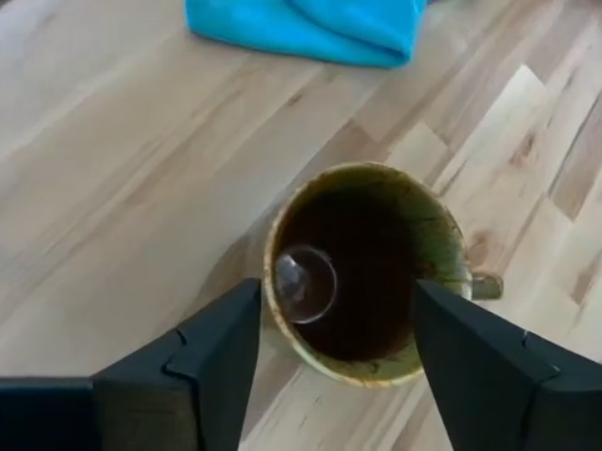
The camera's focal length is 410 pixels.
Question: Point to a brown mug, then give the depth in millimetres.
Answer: (369,269), 261 mm

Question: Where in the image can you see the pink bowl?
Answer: I can't find the pink bowl in this picture.

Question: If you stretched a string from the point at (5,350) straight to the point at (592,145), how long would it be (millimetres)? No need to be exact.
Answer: 526 mm.

